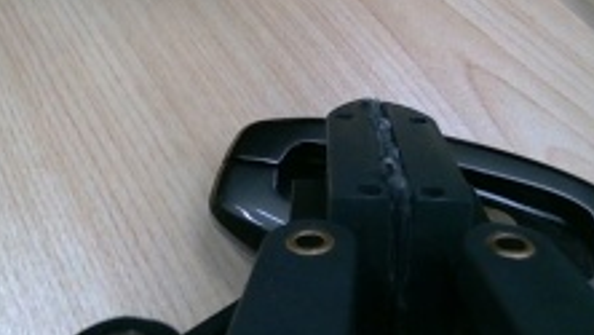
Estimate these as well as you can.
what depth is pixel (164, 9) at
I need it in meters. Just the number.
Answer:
0.159
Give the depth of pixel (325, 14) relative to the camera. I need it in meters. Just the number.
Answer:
0.158
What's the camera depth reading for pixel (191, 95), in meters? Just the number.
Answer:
0.144
